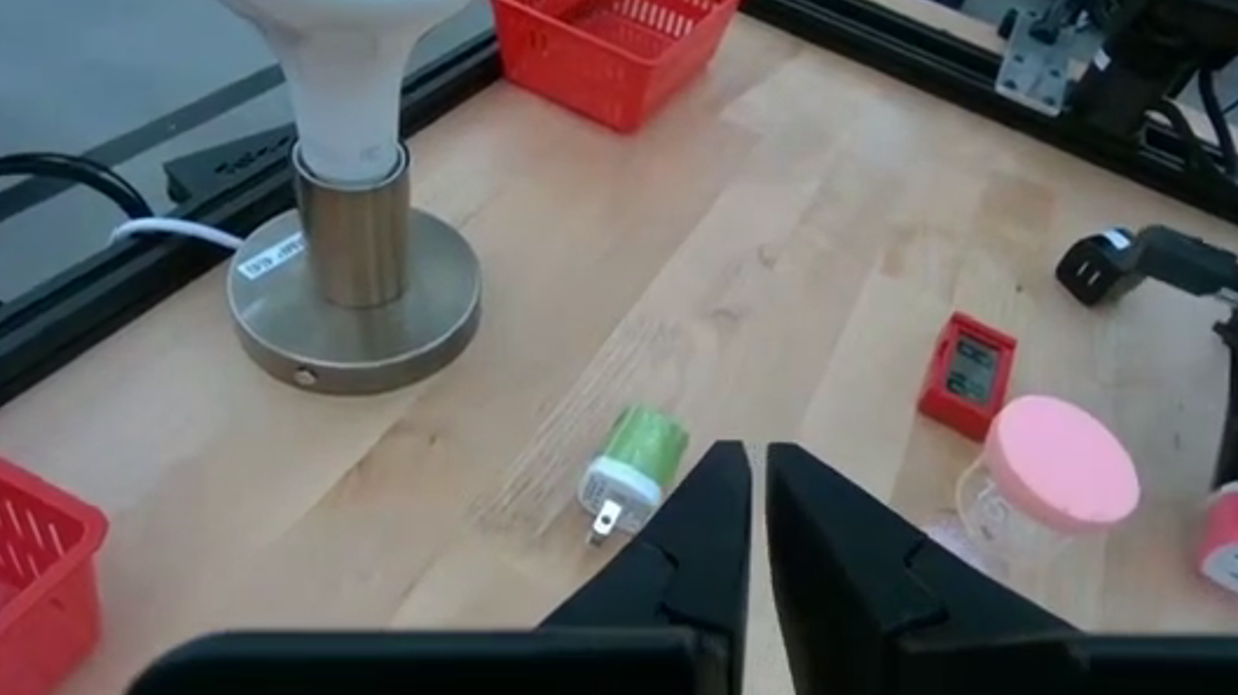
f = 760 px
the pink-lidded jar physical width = 5.2 centimetres
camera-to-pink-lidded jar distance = 21.1 centimetres
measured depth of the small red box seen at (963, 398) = 34.5 centimetres
